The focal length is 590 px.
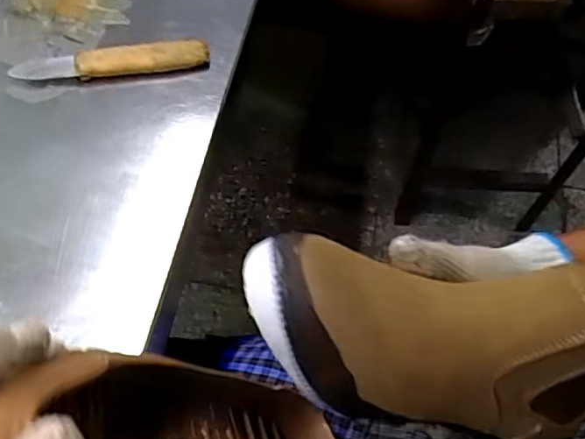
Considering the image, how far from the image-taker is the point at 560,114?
1390 mm

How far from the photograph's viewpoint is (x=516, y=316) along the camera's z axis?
1.107 feet

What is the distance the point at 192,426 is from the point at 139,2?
38.8 centimetres

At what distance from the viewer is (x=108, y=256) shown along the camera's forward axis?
1.348 feet

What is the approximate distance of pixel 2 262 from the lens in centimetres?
40.6

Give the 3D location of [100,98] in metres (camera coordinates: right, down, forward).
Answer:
(-0.162, -0.101, 0.485)

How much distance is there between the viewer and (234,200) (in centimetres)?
125.5

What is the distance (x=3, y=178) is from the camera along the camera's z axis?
0.435 meters

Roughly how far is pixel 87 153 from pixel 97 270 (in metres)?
0.103

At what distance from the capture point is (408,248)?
1.156ft

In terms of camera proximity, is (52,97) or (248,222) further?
(248,222)

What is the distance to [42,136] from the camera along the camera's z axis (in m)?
0.457

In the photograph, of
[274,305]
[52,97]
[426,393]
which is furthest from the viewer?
[52,97]

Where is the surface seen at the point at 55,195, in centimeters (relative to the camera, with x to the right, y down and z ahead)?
(-17.7, -1.8, 43.1)

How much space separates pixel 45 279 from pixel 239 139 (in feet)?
3.171

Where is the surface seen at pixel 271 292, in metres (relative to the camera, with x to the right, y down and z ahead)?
(-0.010, 0.034, 0.281)

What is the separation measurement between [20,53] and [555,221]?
1125 mm

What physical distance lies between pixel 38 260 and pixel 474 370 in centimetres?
29.3

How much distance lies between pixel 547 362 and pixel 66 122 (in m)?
0.383

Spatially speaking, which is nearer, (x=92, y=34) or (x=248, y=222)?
(x=92, y=34)

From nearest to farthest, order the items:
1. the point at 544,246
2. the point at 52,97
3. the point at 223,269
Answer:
the point at 544,246 → the point at 52,97 → the point at 223,269

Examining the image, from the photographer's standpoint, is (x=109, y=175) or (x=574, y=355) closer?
(x=574, y=355)

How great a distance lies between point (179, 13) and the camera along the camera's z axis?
539 mm
